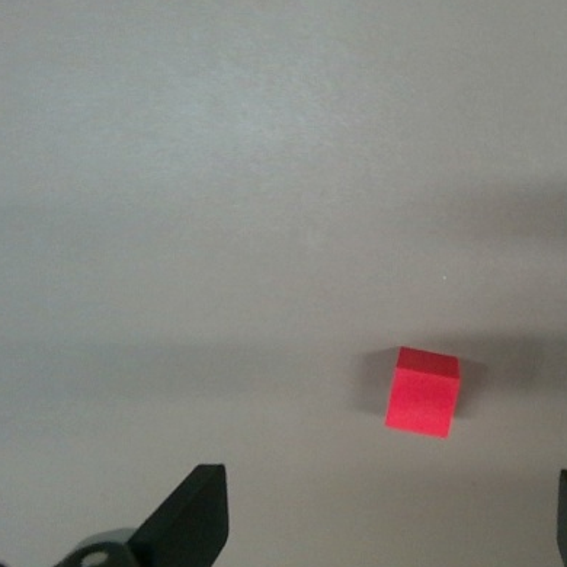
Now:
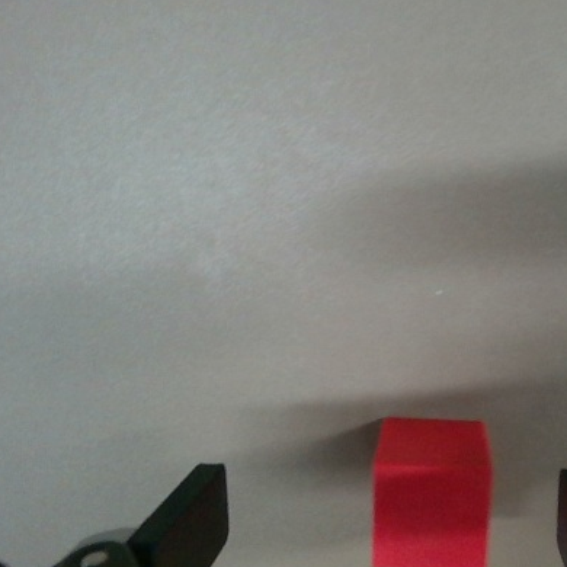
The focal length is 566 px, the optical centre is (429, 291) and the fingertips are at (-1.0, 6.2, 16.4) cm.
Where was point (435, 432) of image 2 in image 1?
[431, 358]
